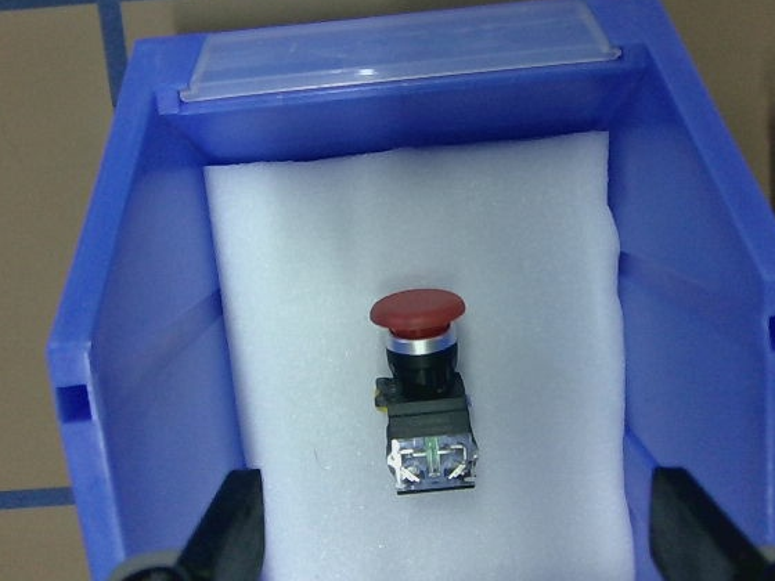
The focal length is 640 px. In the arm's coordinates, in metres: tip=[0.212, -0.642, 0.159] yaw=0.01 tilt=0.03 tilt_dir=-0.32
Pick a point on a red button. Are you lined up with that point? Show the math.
Red button: at (424, 311)
Going straight down, the gripper lands at: (440, 369)
Gap right in the image ≈ -0.006 m
Gap up in the image ≈ 0.024 m
Image right, in the arm's axes = (cos(yaw), sin(yaw)) = (cos(0.01), sin(0.01)) = (1.000, 0.010)
Image up, in the arm's axes = (-sin(yaw), cos(yaw)) = (-0.010, 1.000)
Move = gap right * image right + gap up * image up = -0.006 * (1.000, 0.010) + 0.024 * (-0.010, 1.000) = (-0.006, 0.024) m
New position = tip + move = (0.212, -0.642) + (-0.006, 0.024) = (0.206, -0.618) m
Length of the move = sqrt((-0.006)^2 + 0.024^2) = 0.025 m
Lined up (within 0.02 m)? 0.025 >= 0.02, so no
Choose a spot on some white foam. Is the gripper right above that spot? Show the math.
White foam: at (503, 224)
Going straight down, the gripper lands at: (440, 369)
Gap right in the image ≈ 0.030 m
Gap up in the image ≈ 0.055 m
Image right, in the arm's axes = (cos(yaw), sin(yaw)) = (cos(0.01), sin(0.01)) = (1.000, 0.010)
Image up, in the arm's axes = (-sin(yaw), cos(yaw)) = (-0.010, 1.000)
Move = gap right * image right + gap up * image up = 0.030 * (1.000, 0.010) + 0.055 * (-0.010, 1.000) = (0.029, 0.055) m
New position = tip + move = (0.212, -0.642) + (0.029, 0.055) = (0.241, -0.587) m
Length of the move = sqrt(0.029^2 + 0.055^2) = 0.062 m
Lined up (within 0.02 m)? 0.062 >= 0.02, so no
